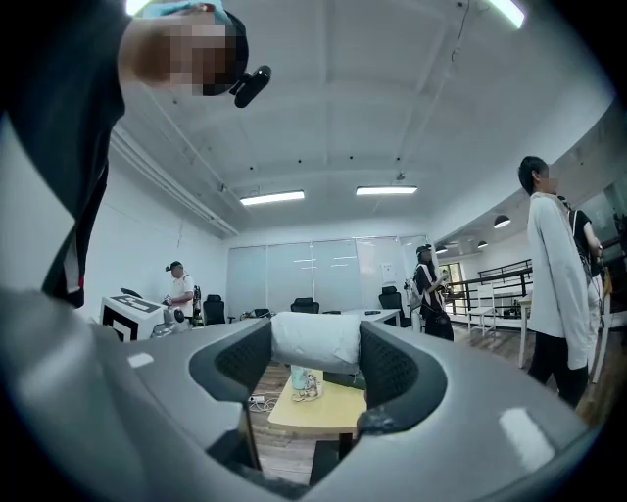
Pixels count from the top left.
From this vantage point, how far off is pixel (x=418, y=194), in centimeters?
338.1
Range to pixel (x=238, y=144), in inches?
86.7
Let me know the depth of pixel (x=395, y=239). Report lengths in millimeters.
3354
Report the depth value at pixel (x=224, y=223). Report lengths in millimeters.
2946
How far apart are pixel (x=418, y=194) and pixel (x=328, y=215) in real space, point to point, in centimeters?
253.7
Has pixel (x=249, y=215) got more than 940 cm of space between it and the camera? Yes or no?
No.
